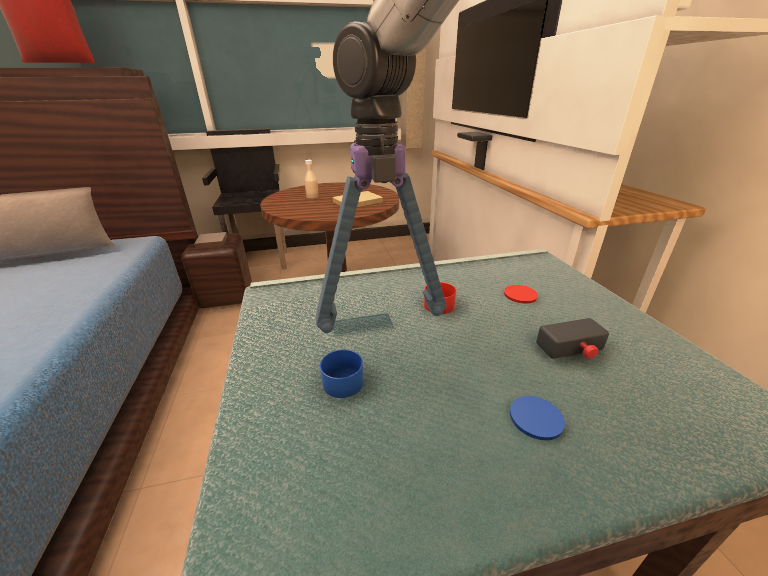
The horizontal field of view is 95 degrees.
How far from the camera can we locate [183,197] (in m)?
2.089

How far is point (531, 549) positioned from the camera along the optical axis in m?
0.430

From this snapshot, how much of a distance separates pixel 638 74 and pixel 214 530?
4.423 feet

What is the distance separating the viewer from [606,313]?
86.7 centimetres

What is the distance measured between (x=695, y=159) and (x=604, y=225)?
600 millimetres

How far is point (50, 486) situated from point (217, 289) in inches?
52.66

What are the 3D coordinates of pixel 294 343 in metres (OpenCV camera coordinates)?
(-0.200, 0.124, 0.781)

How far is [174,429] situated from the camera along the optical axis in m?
1.467

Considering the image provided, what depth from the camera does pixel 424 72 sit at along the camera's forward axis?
102.50 inches

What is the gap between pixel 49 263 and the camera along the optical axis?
1683 mm

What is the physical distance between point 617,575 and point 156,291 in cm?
217.0

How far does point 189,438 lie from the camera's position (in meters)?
1.428

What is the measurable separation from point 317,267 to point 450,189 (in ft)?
3.898

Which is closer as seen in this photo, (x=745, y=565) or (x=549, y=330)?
(x=549, y=330)

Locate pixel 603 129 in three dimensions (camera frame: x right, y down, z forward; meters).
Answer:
(0.665, -0.480, 1.058)

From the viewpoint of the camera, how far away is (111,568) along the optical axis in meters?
1.042

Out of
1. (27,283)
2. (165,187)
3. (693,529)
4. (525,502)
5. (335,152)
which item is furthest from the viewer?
(335,152)

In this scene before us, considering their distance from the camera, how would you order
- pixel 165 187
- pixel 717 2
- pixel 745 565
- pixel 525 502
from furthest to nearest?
1. pixel 165 187
2. pixel 717 2
3. pixel 745 565
4. pixel 525 502

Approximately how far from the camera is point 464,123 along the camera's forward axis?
1.917 metres

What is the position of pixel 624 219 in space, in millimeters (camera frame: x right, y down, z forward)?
(798, -227, 1159)

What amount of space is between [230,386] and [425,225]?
2862 mm

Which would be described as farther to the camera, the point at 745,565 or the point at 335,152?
the point at 335,152
